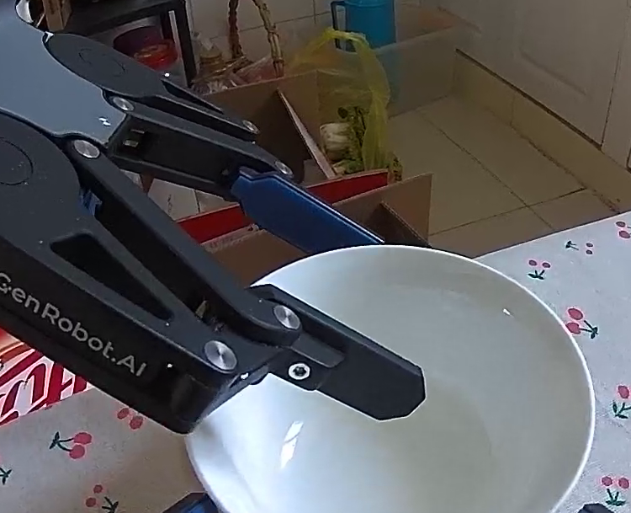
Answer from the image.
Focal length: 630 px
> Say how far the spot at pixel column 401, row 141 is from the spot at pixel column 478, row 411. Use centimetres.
136 centimetres
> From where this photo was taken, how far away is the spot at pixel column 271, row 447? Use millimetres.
180 millimetres
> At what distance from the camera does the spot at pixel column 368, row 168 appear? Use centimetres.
115 centimetres
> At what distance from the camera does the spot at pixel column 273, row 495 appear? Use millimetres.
164 millimetres
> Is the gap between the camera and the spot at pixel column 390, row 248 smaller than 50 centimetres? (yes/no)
yes
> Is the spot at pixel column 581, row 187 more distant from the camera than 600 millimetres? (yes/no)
yes
